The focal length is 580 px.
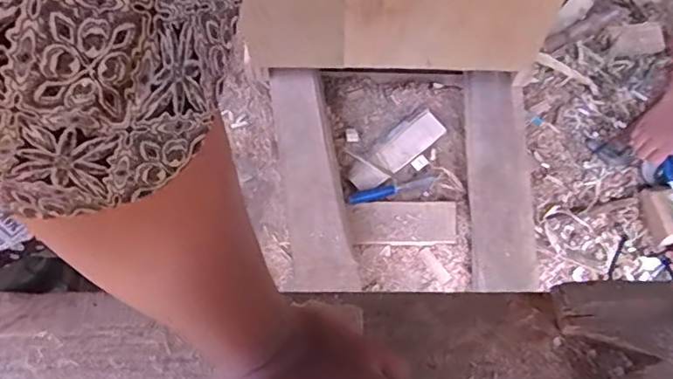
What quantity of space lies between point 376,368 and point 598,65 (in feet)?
4.631

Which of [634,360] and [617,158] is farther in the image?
[617,158]

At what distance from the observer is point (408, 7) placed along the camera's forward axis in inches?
43.60

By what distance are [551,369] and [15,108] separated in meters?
0.415

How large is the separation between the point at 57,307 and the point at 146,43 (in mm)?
364

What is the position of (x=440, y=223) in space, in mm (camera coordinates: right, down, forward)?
(226, 75, 1264)

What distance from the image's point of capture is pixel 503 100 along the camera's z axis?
1399 millimetres

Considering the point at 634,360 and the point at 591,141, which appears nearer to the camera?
the point at 634,360

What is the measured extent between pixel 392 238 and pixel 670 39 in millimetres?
1023

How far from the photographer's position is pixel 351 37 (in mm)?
1172

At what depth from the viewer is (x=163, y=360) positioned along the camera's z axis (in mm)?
439

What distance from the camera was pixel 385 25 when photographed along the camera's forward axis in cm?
114.9

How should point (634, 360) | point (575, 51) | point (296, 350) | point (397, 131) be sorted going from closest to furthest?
1. point (296, 350)
2. point (634, 360)
3. point (397, 131)
4. point (575, 51)

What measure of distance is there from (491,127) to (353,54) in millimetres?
385

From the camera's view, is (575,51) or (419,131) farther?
(575,51)

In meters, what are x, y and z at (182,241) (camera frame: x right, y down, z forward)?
(-0.072, 0.024, 0.269)

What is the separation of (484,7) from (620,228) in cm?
61.9

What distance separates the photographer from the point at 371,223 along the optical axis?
4.116ft

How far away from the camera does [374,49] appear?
3.973ft

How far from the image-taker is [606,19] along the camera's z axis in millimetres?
1619

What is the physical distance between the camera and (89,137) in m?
0.173

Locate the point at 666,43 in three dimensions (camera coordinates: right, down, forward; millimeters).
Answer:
(919, -408, 1611)

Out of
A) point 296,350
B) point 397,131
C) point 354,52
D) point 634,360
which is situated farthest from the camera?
point 397,131
